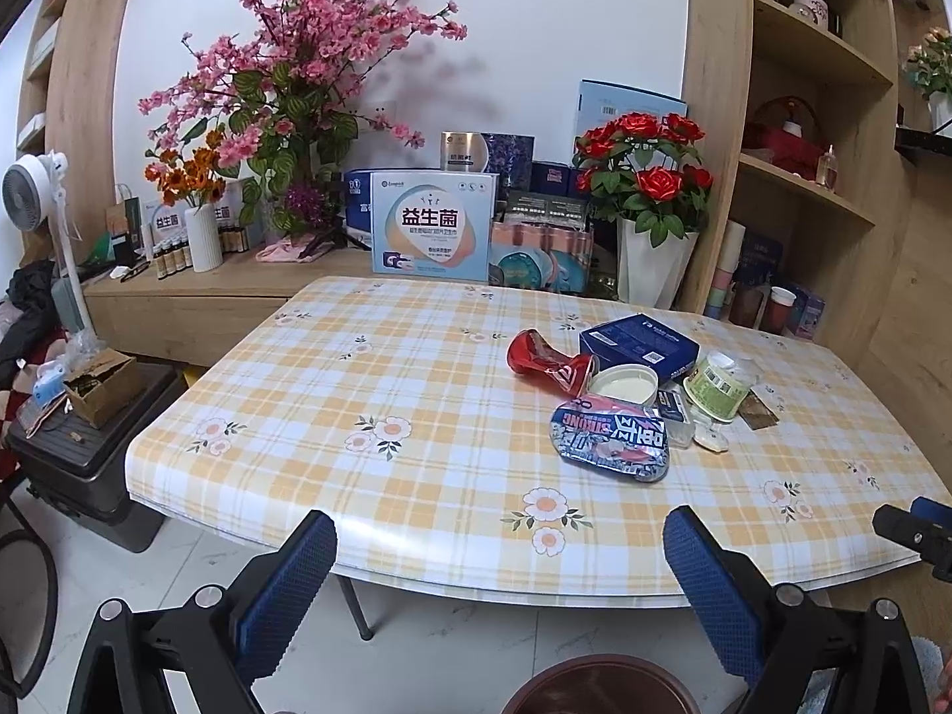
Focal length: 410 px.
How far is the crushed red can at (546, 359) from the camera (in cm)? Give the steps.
Real span ≈ 10.0 cm
Edge pixels: (510, 344), (590, 379)
Span in pixels = √((590 - 510)² + (379 - 344)²) = 87 px
Distance = focal length × real span / span in pixels = 410 × 10.0 / 87 = 47.1 cm
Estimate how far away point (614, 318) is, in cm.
69.5
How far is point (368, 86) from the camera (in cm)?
86.1
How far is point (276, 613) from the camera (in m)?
0.07
